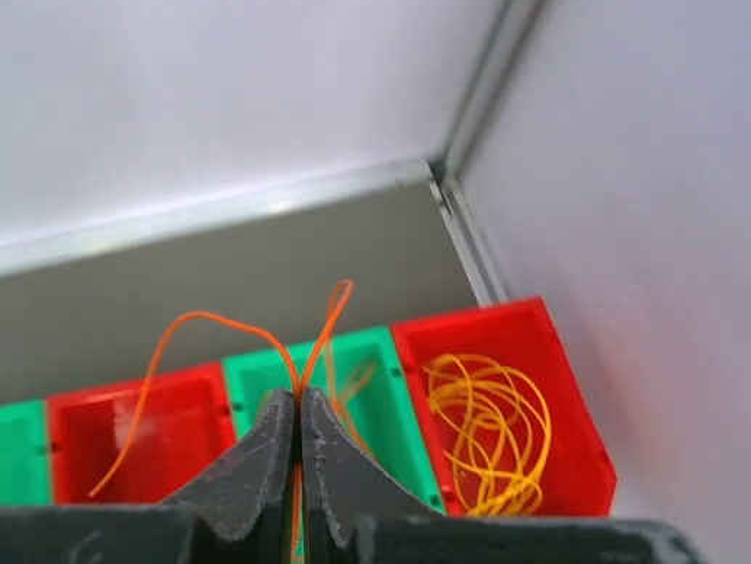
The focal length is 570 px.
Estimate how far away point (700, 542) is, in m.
0.379
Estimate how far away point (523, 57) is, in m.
0.439
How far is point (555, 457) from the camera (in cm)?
43.6
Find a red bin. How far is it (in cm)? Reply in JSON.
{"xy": [161, 420], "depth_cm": 45.5}
